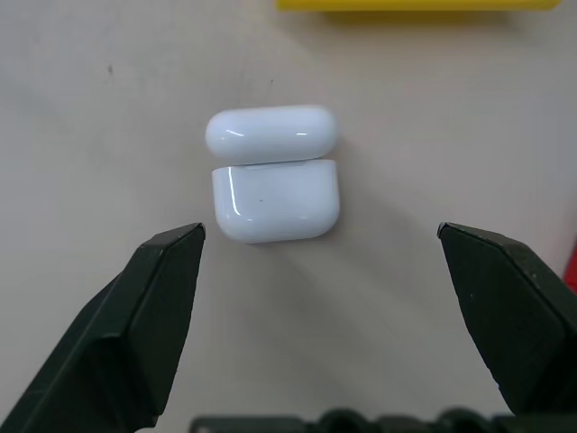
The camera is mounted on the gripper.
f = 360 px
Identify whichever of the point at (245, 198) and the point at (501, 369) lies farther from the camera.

the point at (245, 198)

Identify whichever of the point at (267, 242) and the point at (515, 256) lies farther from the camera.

the point at (267, 242)

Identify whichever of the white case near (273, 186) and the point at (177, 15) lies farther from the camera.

the point at (177, 15)

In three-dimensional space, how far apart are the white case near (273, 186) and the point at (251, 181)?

0.8cm

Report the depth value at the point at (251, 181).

12.6cm

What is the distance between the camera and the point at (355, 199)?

14.3cm

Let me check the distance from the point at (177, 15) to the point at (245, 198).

8.9cm

